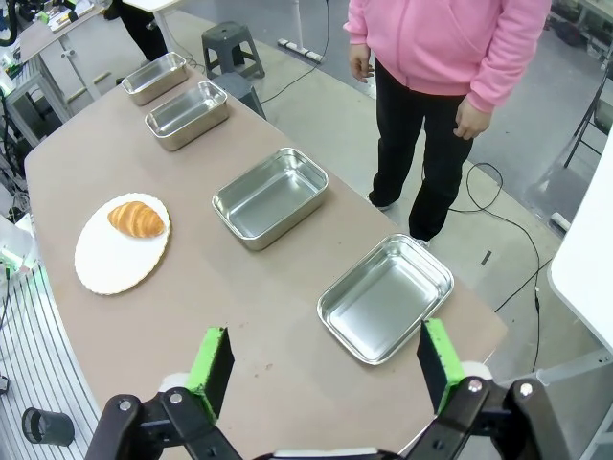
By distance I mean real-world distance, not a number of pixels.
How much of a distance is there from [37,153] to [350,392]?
1071 millimetres

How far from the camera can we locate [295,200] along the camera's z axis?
62.3cm

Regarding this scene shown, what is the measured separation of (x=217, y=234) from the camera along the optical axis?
1.984ft

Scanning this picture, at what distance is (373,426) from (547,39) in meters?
3.709

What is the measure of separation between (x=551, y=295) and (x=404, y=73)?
1.274 m

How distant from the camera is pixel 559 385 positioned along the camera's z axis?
1133 millimetres

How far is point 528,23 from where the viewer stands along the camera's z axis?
495mm

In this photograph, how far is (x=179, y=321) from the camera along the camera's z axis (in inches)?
20.78

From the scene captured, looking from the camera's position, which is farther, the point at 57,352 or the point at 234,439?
the point at 57,352

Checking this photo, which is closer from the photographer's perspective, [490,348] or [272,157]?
[490,348]

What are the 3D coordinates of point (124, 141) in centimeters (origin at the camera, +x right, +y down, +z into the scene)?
(-45.9, -24.1, 76.6)

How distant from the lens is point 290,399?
45.7 centimetres

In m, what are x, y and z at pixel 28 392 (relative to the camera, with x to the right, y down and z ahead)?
(-0.704, 0.392, 0.600)

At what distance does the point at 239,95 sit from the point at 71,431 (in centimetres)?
147.3

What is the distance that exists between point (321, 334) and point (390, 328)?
104 millimetres

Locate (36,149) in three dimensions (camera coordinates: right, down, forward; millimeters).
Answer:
(-849, -277, 824)

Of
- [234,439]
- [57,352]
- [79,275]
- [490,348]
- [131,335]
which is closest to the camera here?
[234,439]

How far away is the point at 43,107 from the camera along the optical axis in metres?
1.901

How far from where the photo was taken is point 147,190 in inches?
26.59

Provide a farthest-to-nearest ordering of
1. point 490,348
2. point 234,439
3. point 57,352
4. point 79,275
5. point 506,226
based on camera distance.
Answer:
1. point 506,226
2. point 57,352
3. point 79,275
4. point 490,348
5. point 234,439

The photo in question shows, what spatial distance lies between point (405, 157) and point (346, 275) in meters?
0.965

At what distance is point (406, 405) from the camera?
1.432ft
